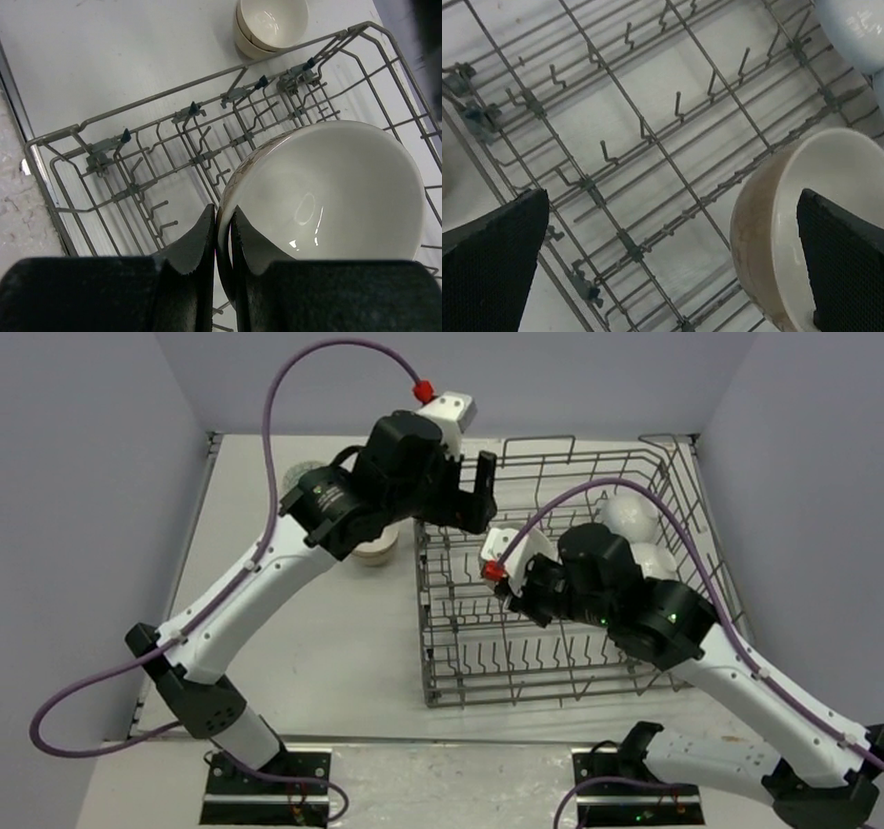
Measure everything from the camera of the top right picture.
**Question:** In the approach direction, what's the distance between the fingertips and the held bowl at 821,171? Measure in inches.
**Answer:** About 2.9 inches along the axis.

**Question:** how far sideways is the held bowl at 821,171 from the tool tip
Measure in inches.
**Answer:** About 3.4 inches right.

